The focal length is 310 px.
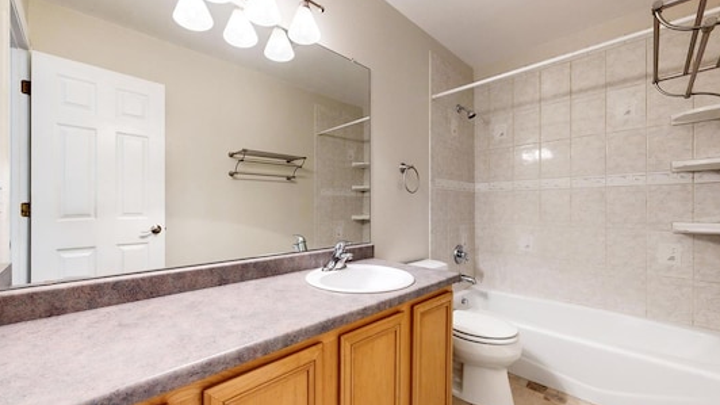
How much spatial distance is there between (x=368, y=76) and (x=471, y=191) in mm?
1565

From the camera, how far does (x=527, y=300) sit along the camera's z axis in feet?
8.39

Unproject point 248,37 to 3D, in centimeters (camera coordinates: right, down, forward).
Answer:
(-48, -70, 131)

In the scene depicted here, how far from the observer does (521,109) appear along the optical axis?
8.86ft

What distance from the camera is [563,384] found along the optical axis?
1.91m

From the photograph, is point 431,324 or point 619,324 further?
point 619,324

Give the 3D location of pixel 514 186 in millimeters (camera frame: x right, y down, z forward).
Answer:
(1311, -135, 2729)

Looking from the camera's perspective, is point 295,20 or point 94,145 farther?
point 295,20

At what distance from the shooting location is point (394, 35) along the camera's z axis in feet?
6.77

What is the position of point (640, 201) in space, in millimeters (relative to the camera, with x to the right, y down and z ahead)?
(1886, -5, 2208)

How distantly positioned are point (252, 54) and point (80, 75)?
637 mm

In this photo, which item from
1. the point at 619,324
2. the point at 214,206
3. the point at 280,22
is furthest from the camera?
the point at 619,324

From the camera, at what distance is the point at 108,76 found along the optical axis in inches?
37.7

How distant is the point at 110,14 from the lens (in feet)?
3.18

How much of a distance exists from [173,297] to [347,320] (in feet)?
1.93

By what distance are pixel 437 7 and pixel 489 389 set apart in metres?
2.35

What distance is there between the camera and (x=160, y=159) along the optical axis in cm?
106

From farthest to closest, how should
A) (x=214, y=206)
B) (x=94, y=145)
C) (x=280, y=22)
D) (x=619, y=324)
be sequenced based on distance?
(x=619, y=324), (x=280, y=22), (x=214, y=206), (x=94, y=145)

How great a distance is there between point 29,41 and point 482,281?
3.13 m

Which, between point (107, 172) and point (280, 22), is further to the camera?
point (280, 22)

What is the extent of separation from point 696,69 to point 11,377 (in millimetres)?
1986

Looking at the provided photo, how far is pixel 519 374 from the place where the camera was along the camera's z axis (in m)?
2.07

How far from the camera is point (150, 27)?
3.45 feet
